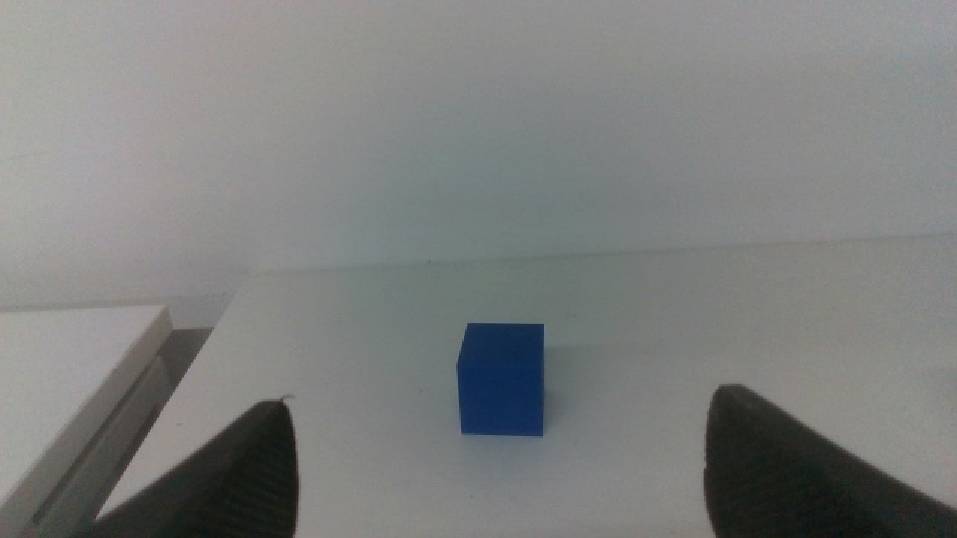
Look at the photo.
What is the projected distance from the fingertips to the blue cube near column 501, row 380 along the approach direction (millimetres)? 246
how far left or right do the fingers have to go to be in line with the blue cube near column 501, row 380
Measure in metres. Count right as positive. 0.010
